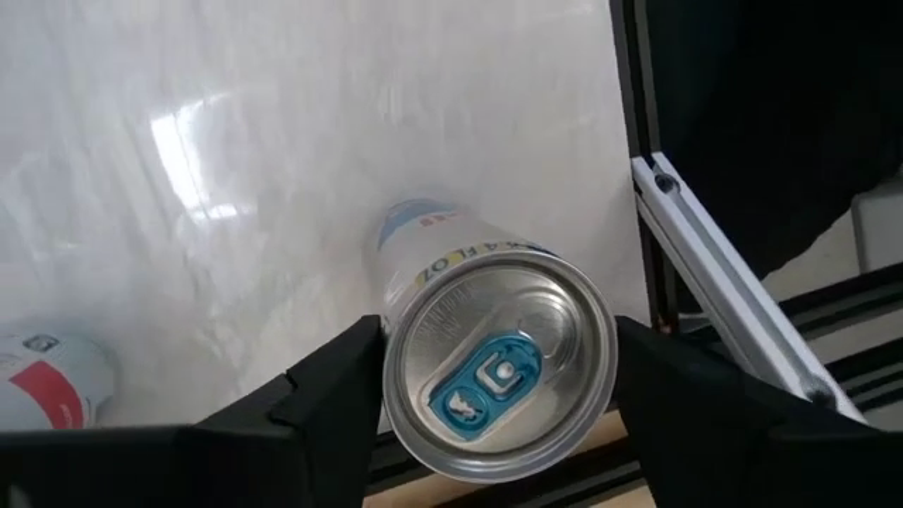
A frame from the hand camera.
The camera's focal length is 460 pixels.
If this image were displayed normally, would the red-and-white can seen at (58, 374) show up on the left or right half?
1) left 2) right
1)
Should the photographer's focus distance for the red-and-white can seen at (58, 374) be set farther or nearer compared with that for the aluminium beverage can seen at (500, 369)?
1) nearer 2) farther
2)
